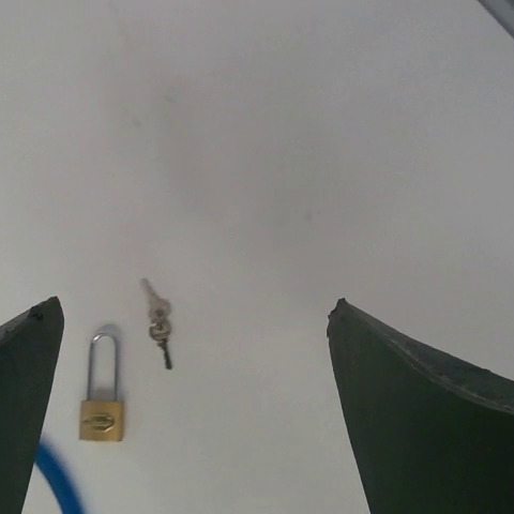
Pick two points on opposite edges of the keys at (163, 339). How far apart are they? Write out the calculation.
True span ≈ 5.5 cm
Edge pixels: (155, 291), (168, 369)
Apparent span = √((168 − 155)² + (369 − 291)²) = 79 px
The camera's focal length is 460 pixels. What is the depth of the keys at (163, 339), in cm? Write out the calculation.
Distance = focal length × true span / apparent span = 460 × 5.5 / 79 = 32.0 cm
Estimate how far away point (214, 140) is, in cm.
34.7
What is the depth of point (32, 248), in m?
0.370
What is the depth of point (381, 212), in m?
0.299
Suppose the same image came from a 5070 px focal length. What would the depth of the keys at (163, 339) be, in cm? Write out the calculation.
Distance = focal length × true span / apparent span = 5070 × 5.5 / 79 = 353.0 cm
